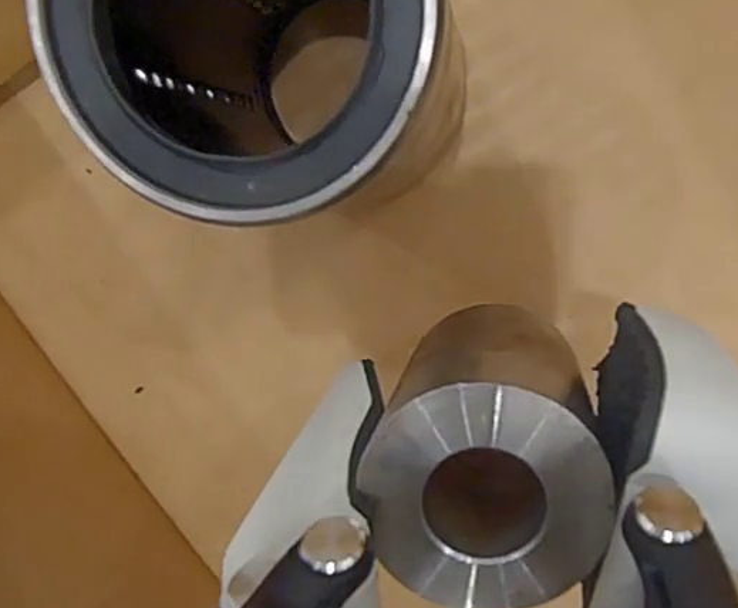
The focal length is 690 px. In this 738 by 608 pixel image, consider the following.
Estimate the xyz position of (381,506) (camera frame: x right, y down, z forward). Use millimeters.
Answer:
(1, 29, 97)

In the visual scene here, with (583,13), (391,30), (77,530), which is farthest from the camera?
(77,530)

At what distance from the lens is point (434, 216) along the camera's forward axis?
0.150 m

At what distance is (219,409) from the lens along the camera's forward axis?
0.171 meters

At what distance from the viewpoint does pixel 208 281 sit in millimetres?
165

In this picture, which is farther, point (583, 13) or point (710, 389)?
point (583, 13)

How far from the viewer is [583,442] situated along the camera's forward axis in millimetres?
90

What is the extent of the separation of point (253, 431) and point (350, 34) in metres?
0.093

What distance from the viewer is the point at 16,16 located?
15.1 centimetres

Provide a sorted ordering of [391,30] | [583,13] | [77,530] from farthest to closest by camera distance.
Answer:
[77,530], [583,13], [391,30]

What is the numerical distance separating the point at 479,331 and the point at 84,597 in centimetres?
10.2

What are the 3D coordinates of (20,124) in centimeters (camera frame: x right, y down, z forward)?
(-7.8, -4.0, 16.7)

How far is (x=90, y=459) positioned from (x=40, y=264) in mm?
48

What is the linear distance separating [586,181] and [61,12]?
0.097 meters

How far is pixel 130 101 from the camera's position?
3.59 inches

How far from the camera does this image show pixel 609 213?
141 mm

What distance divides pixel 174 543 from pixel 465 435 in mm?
114

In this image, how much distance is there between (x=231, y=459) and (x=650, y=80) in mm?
130

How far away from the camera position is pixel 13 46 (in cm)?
15.7

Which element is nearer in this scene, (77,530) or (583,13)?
(583,13)

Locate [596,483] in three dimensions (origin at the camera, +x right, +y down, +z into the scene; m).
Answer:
(0.031, 0.025, 0.091)

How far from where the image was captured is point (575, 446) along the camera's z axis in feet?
0.298

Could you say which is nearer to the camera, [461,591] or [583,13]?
[461,591]
